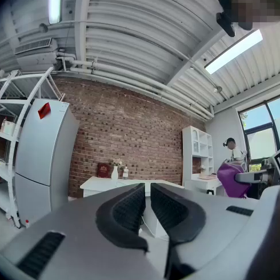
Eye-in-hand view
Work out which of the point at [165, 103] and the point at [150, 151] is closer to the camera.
point at [150, 151]
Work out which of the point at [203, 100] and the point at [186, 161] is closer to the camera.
point at [186, 161]
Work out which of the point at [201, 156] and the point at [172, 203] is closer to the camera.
point at [172, 203]
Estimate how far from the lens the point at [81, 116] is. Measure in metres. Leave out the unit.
1.33
